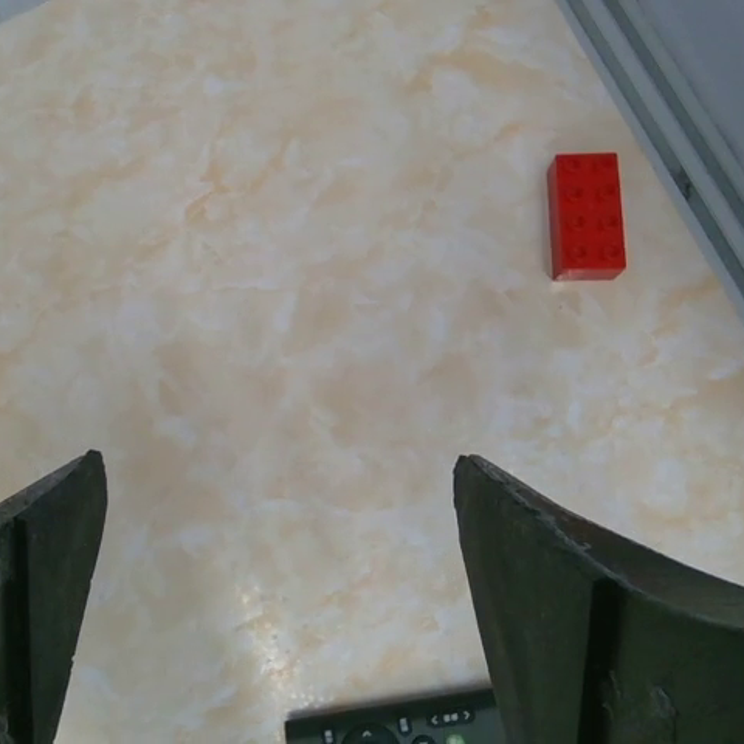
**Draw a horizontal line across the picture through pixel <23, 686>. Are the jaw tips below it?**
no

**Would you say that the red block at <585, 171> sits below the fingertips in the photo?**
no

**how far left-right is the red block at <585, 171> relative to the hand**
right: 15.5cm

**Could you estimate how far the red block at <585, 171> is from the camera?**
34.8cm

